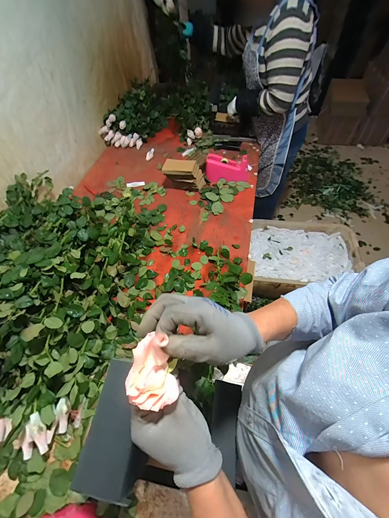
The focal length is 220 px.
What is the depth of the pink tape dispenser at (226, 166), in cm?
104.1
